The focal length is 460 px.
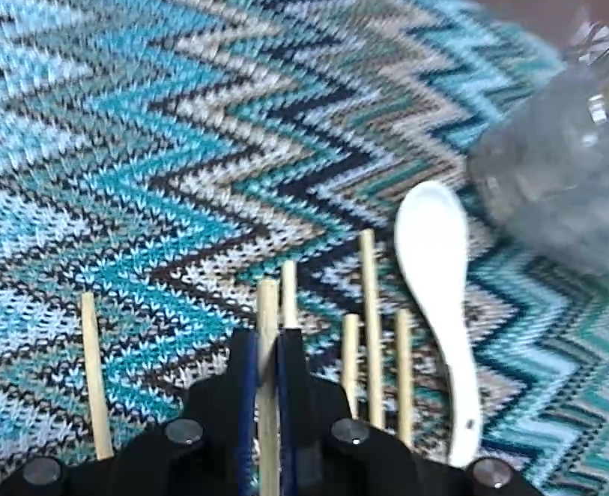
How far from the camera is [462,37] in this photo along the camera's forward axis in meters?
0.29

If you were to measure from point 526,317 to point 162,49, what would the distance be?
0.24 m

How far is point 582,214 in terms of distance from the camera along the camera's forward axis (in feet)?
0.68

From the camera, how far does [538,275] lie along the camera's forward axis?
0.819 feet

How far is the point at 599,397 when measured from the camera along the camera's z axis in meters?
0.24

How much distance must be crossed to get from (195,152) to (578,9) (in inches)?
37.49

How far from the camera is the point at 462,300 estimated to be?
221mm

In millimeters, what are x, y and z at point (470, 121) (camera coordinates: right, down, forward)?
(106, -78, 270)

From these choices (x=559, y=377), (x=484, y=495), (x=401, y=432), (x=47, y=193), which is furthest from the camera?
(x=559, y=377)

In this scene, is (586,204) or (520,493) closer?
(520,493)

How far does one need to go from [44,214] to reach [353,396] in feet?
0.47

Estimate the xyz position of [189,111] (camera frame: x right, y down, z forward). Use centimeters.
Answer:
(-5.2, -6.2, 19.8)

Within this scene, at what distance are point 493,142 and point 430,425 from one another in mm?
149

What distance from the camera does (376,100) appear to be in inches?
9.56

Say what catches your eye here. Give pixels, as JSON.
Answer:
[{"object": "chopstick", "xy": [270, 315]}]

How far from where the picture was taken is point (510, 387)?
0.22 metres

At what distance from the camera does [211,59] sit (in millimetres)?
212

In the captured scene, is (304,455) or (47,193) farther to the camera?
(47,193)
